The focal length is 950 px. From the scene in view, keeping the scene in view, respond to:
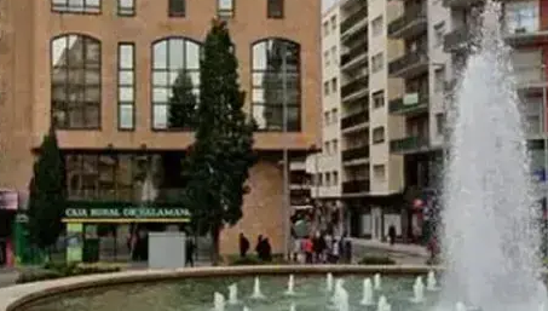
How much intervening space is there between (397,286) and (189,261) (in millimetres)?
20592

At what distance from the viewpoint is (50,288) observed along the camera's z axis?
16.4m

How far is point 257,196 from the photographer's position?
2087 inches

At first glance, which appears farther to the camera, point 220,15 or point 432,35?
point 432,35

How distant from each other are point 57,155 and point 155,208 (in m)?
7.02

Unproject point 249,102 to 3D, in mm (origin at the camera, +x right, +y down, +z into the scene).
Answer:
(-1352, -2933, 52539)

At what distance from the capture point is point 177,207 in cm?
5187

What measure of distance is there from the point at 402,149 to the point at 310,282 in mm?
50486

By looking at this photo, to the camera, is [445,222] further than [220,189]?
No

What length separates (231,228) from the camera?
5157cm

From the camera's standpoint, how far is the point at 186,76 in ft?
171

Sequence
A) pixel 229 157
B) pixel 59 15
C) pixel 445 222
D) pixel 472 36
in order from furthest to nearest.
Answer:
pixel 472 36, pixel 59 15, pixel 229 157, pixel 445 222

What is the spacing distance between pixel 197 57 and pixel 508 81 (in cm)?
3308

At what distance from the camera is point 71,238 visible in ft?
165

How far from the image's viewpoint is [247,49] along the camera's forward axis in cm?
5270

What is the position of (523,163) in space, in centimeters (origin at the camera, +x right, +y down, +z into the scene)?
(478, 16, 1891)

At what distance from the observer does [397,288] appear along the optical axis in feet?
68.1

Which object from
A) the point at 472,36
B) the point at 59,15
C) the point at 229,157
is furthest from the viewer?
the point at 472,36

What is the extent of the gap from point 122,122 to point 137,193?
397cm

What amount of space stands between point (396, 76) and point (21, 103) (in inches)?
1291

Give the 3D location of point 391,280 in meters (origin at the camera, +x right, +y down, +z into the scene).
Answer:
(2.72, 2.91, 22.62)

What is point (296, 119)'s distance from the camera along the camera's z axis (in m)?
53.3

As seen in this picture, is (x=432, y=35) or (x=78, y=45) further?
(x=432, y=35)
